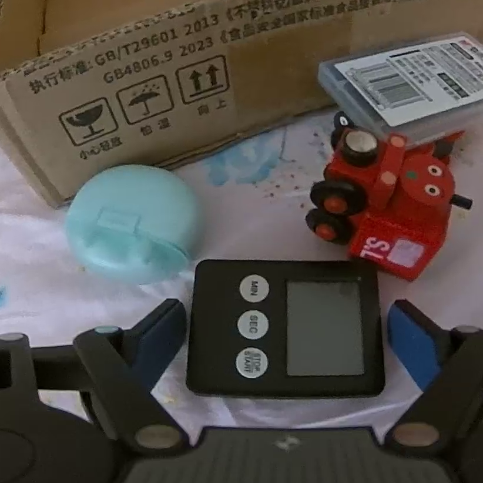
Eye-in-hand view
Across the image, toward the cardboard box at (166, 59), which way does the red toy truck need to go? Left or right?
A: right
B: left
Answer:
B
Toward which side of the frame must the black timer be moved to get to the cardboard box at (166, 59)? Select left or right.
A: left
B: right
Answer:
A
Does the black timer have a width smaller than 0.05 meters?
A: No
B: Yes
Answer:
A
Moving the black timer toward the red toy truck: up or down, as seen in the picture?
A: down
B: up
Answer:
B
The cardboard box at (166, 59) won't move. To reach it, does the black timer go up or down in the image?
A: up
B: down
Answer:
A
